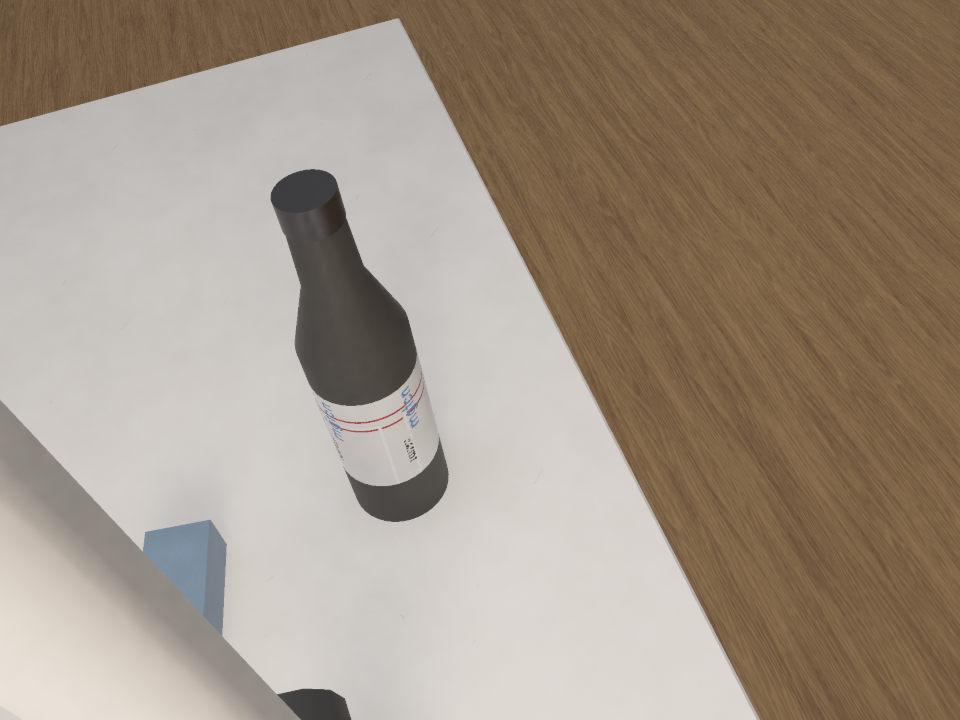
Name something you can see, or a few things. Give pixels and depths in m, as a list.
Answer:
- bottle (359,357): 0.451 m

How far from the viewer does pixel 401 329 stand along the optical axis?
0.465m

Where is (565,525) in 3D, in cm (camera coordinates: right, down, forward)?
(5.0, 9.8, 54.4)

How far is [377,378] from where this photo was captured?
18.18 inches

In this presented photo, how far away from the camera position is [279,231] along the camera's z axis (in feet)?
2.472

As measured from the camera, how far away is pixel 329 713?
34.4cm

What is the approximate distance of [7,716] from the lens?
50.9 cm

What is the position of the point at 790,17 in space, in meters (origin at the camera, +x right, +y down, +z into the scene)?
(0.845, -0.933, 2.511)

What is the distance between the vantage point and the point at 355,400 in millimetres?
470

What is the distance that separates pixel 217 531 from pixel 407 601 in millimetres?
123

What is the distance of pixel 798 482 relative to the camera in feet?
5.163

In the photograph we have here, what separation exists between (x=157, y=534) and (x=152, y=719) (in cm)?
33.8

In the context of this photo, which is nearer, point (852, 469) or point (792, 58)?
point (852, 469)

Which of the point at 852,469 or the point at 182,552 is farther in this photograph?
the point at 852,469

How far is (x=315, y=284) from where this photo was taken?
0.428 meters

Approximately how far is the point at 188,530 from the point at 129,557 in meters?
0.350

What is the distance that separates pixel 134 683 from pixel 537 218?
6.378 ft
